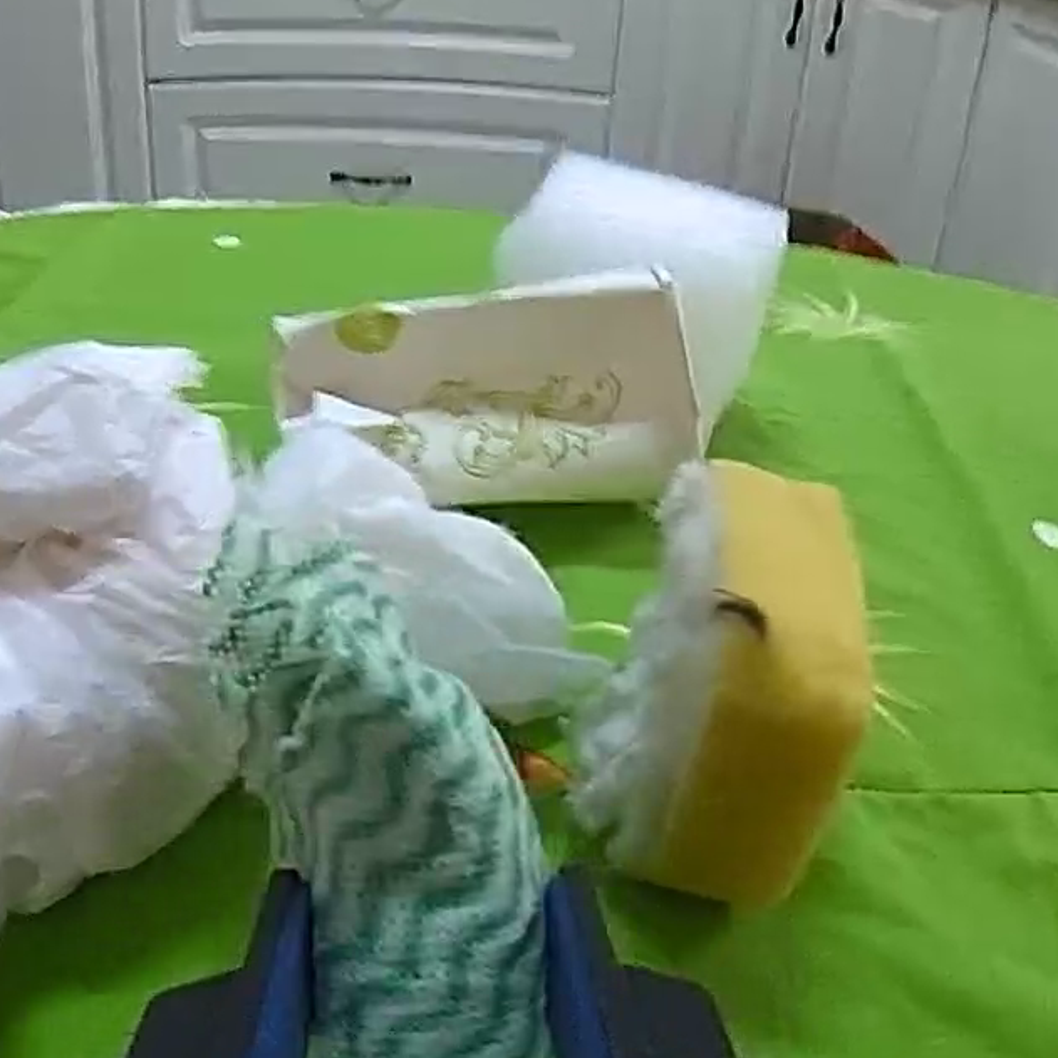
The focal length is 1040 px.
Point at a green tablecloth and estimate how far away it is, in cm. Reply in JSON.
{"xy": [1025, 939], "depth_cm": 15.9}
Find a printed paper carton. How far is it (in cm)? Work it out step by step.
Position in the image: (505, 403)
Opposite edges: (481, 294), (507, 504)
Apparent span = sqrt((507 - 481)**2 + (504 - 294)**2) = 212 px
Physical span ~ 4.6 cm
Depth = focal length * physical span / apparent span = 1040 * 4.6 / 212 = 22.6 cm
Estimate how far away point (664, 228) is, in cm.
23.7
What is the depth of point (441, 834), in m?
0.109
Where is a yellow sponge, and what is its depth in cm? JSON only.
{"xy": [748, 705], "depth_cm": 13.3}
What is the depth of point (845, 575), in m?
0.148
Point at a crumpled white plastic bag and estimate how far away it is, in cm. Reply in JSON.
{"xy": [36, 621], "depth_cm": 14.1}
